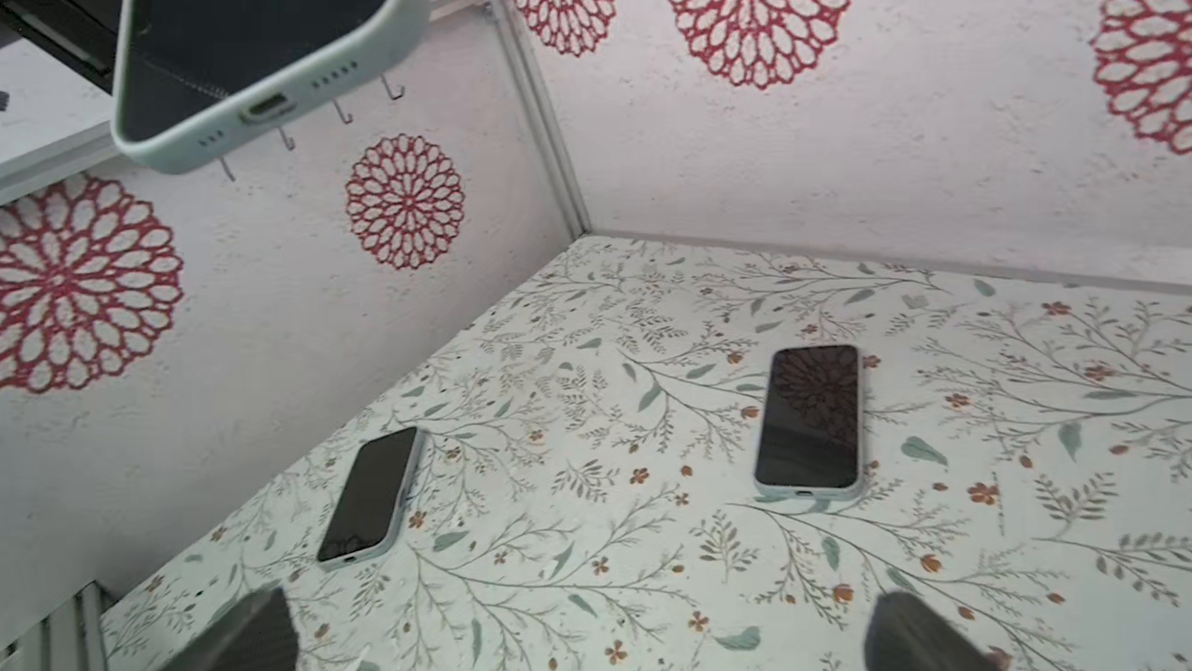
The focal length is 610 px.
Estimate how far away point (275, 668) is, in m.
0.090
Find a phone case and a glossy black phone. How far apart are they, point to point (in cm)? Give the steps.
Phone case: at (393, 527), depth ≈ 54.2 cm
Glossy black phone: at (811, 429), depth ≈ 45.9 cm
Difference in the image plane ≈ 35.5 cm
Depth difference = 54.2 − 45.9 = 8.3 cm
Total distance = √(difference in the image plane² + depth difference²) = √(35.5² + 8.3²) = 36.5 cm
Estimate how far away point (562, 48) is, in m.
0.850
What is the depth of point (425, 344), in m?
0.870
